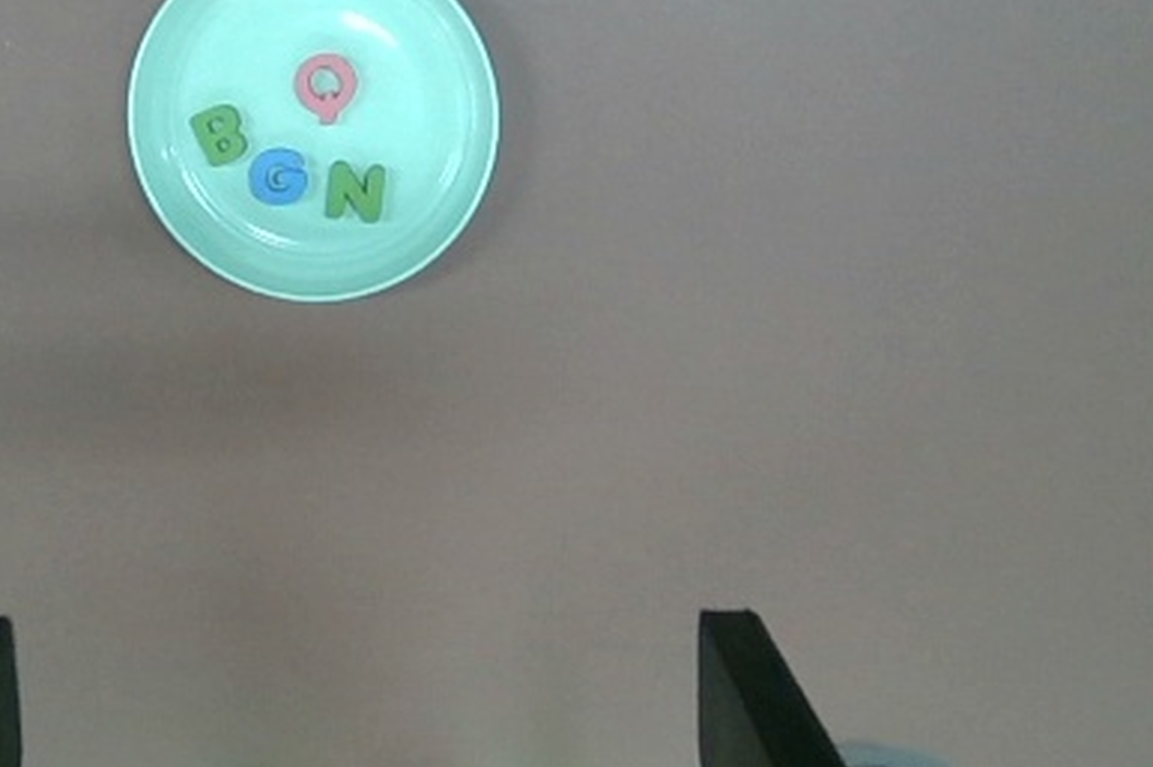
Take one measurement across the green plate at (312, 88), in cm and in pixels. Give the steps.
Real size ≈ 19.7 cm
Opposite edges: (129, 116), (497, 116)
Size in the image = 497 − 129 = 368 px
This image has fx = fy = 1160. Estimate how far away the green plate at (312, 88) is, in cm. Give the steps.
Depth = focal length × real size ÷ size in the image = 1160 × 19.7 ÷ 368 = 62.1 cm
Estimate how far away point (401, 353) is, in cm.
66.3
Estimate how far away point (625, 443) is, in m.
0.67
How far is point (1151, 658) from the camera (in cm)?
69.0
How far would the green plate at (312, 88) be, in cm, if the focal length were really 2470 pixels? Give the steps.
Depth = focal length × real size ÷ size in the image = 2470 × 19.7 ÷ 368 = 132.2 cm
